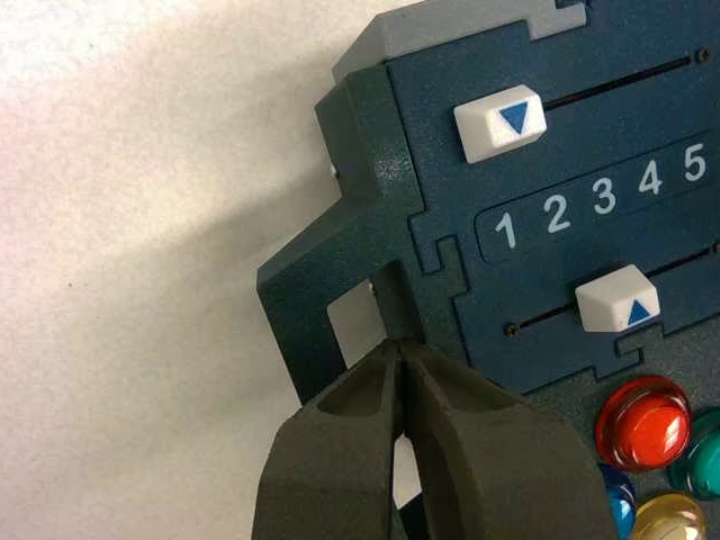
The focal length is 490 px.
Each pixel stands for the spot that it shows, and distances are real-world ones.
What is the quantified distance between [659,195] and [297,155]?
0.432 feet

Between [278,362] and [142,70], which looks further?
[278,362]

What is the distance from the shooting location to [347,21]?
0.196 meters

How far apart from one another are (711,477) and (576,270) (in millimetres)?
88

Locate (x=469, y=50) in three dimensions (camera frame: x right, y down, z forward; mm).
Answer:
(27, -54, 120)

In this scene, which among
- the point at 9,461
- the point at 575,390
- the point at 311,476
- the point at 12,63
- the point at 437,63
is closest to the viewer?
the point at 311,476

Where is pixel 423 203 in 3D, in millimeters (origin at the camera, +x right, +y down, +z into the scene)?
(17, -17, 127)

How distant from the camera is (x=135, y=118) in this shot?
0.187 meters

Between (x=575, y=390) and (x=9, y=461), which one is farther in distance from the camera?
(x=9, y=461)

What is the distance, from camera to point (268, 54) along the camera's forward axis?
0.192m

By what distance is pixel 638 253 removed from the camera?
0.142 metres

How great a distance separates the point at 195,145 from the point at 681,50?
0.165m

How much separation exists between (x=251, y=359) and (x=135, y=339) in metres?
0.049

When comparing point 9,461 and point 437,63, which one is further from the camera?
point 9,461

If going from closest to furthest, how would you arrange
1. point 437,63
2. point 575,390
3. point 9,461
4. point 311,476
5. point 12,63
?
point 311,476 < point 437,63 < point 575,390 < point 12,63 < point 9,461

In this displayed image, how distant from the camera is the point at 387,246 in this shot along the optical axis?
12.7cm

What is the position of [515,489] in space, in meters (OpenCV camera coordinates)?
(0.022, 0.031, 0.069)

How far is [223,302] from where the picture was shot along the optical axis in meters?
0.209

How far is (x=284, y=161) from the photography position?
20.2 centimetres

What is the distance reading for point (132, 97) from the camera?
185 millimetres

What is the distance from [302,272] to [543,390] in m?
0.082

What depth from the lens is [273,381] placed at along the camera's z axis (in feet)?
0.726

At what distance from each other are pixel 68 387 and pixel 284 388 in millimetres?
90
